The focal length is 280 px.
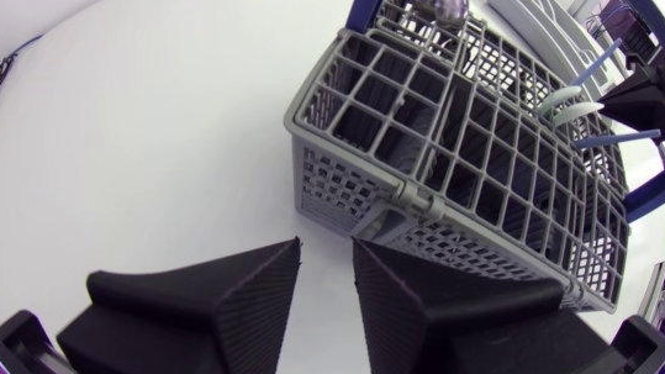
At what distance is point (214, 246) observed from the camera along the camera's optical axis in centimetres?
19.3

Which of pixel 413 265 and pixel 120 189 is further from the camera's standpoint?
pixel 120 189

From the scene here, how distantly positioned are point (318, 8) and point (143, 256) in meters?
0.336

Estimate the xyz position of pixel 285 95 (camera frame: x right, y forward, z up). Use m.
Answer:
(-0.044, 0.247, 0.084)

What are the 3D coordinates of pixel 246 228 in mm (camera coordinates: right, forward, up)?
(-64, 201, -32)

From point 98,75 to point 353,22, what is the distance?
0.319m

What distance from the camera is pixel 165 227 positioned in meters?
0.191

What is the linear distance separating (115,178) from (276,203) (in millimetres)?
155

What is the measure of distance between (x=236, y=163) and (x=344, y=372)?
0.183 meters

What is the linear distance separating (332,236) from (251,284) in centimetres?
15.3

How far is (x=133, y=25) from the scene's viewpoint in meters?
0.264

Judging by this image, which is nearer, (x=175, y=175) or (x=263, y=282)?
(x=263, y=282)

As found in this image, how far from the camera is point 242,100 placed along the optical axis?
240 mm

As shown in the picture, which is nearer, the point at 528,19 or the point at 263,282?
the point at 263,282

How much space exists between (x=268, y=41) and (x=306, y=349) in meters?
0.296

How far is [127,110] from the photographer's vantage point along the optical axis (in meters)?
0.221

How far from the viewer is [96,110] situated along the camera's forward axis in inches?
8.49

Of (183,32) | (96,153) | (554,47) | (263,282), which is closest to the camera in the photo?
(263,282)

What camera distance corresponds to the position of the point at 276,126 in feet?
0.769

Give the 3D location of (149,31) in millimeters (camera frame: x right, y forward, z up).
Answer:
(-236, 262, 196)

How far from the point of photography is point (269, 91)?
24.6 cm

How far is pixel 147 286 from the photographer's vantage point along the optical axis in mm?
42

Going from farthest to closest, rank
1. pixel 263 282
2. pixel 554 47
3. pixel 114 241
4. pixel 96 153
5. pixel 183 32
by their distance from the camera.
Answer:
pixel 554 47 → pixel 183 32 → pixel 96 153 → pixel 114 241 → pixel 263 282
